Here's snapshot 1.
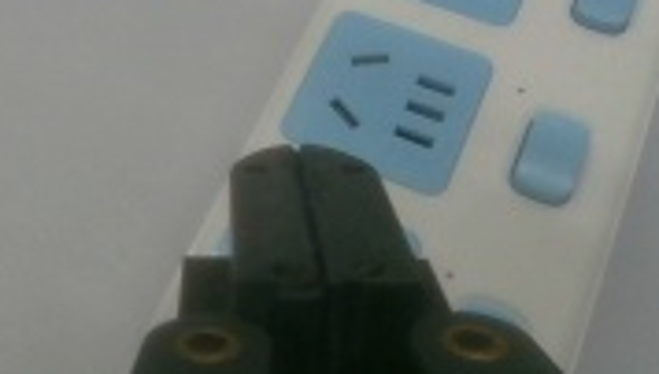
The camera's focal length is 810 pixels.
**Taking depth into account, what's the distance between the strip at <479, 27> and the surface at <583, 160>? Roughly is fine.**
4 cm

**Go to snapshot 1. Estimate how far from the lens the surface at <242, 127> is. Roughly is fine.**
19 cm

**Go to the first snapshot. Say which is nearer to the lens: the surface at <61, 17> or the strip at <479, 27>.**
the strip at <479, 27>

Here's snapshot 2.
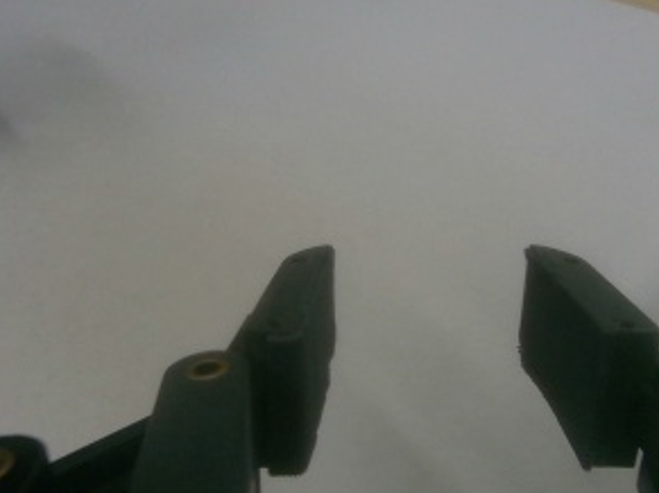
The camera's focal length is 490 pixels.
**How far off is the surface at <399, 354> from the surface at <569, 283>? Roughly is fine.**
10 cm

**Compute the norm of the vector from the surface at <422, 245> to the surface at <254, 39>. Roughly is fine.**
23 cm

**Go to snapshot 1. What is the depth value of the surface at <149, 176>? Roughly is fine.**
19 cm

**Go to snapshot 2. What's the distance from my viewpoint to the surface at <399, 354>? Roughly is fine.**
18 cm

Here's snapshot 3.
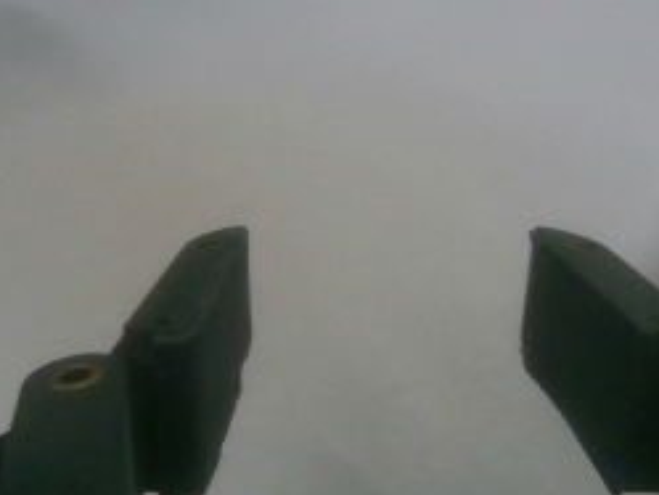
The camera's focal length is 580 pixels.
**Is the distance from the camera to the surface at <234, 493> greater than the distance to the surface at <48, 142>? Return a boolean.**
false

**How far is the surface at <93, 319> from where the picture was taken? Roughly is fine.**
19 cm

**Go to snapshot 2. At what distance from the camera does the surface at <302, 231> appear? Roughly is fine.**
22 cm

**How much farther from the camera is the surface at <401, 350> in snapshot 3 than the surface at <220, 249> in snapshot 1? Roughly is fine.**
4 cm

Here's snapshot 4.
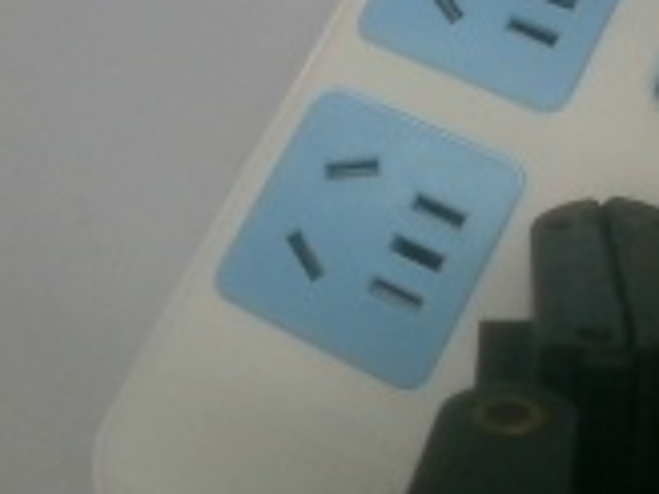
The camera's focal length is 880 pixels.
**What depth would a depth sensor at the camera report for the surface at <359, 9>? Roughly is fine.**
13 cm

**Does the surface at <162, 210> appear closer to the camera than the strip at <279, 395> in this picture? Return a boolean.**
false

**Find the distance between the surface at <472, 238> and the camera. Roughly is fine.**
12 cm

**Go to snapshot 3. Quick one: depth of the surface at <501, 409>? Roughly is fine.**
17 cm

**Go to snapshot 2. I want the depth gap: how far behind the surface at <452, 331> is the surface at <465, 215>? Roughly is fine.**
4 cm

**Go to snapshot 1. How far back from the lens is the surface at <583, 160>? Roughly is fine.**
16 cm

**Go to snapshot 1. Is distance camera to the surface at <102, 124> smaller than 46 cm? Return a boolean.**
true

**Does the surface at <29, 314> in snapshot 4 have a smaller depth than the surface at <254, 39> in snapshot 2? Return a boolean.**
true

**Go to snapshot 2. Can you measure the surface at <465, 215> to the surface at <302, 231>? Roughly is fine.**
7 cm

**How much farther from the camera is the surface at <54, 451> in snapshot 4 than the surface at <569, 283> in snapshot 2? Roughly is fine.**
8 cm

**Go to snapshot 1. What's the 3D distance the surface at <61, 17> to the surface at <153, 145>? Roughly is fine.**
5 cm

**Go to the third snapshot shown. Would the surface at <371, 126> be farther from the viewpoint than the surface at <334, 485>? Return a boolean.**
true

